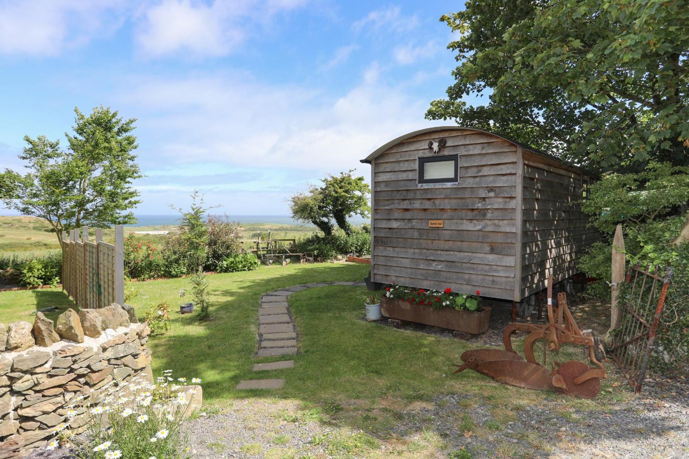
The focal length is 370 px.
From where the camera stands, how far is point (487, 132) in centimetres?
712

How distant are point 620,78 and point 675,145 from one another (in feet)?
7.72

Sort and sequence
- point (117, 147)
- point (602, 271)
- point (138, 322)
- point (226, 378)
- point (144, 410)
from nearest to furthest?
point (144, 410) < point (138, 322) < point (226, 378) < point (602, 271) < point (117, 147)

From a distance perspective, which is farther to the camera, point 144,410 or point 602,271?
point 602,271

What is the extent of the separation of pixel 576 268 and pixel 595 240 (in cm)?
264

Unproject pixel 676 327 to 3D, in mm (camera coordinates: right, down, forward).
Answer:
(4557, 1349, 5035)

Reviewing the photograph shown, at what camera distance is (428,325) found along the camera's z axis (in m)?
8.12

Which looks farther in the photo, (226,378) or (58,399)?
(226,378)

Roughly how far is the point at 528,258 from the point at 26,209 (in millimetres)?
17764

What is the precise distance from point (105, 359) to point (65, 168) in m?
13.9

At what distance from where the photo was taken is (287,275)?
15.2m

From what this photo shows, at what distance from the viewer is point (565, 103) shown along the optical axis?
11203 mm

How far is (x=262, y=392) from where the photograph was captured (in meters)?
5.06

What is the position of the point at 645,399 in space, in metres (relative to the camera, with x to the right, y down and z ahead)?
(3.70, 2.10, 4.52)

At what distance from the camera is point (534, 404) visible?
4496 mm

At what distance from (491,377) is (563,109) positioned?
9.72 metres

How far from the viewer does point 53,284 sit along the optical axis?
44.7 feet

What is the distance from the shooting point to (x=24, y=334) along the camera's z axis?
360 cm

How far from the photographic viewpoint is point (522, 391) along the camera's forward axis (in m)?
4.85

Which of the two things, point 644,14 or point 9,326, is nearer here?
point 9,326

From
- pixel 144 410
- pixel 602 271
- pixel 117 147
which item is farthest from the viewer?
pixel 117 147

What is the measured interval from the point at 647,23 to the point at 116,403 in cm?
868

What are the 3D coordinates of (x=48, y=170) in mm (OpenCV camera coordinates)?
(-11529, -2296, 14281)
